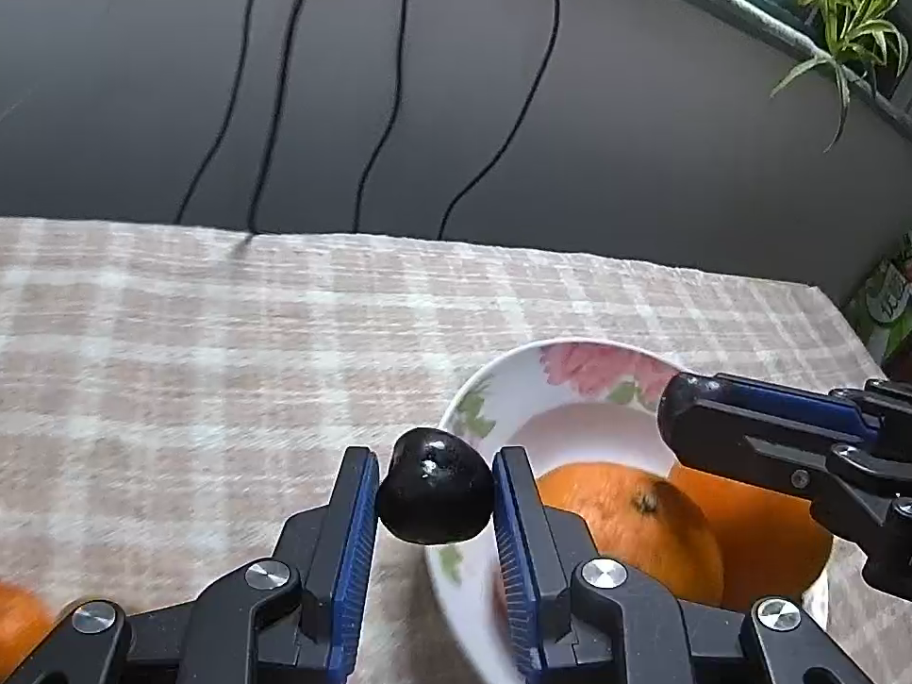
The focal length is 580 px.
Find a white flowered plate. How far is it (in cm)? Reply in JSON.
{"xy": [565, 402], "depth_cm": 23.1}
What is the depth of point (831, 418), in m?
0.138
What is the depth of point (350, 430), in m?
0.217
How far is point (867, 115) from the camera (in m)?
0.488
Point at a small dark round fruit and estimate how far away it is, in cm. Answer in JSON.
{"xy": [439, 487], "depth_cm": 10.9}
